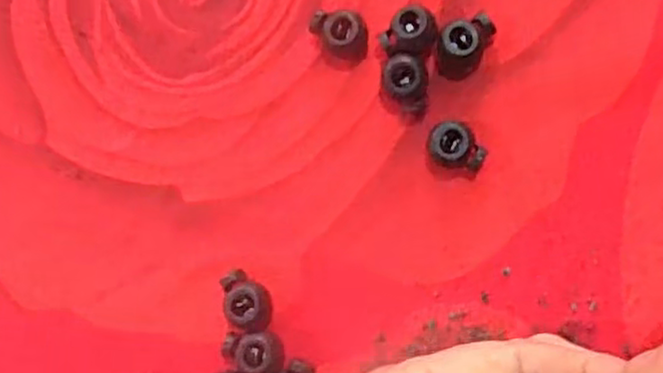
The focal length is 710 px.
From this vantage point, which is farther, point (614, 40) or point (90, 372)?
point (90, 372)

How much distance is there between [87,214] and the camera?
259 millimetres

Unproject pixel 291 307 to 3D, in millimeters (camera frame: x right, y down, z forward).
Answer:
(-13, 41, 244)

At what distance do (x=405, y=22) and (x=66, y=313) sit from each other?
15.3 centimetres

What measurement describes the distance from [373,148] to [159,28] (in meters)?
0.086

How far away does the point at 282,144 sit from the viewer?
249 millimetres

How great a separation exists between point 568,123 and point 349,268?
0.286 ft

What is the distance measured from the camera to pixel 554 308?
0.740 feet

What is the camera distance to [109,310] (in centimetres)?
25.4

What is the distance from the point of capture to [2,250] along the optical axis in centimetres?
26.3

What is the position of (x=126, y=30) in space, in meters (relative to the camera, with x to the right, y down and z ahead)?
(-0.071, -0.055, 0.259)

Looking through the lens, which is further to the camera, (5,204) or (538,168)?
(5,204)

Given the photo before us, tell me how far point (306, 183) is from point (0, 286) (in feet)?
0.373

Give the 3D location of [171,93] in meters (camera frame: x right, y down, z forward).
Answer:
(-0.055, -0.032, 0.255)

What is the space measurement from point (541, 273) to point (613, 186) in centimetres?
3.6

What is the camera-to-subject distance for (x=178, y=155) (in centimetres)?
25.5

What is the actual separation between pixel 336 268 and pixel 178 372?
0.065 metres

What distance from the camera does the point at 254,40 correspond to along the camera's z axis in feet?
0.828

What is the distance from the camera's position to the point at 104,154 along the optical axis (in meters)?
0.260

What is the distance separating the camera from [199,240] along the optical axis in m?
0.251
